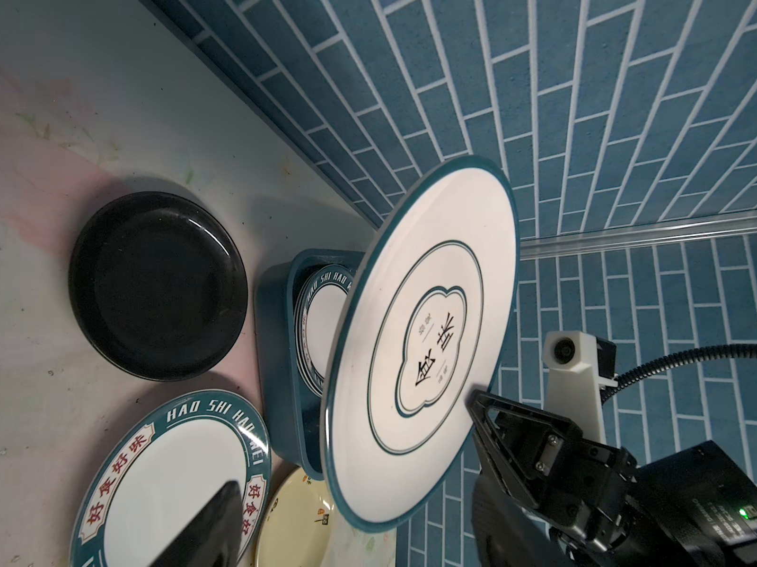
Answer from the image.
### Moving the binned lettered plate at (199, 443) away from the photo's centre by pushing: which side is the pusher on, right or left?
right

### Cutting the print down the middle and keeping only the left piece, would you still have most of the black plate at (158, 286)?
yes

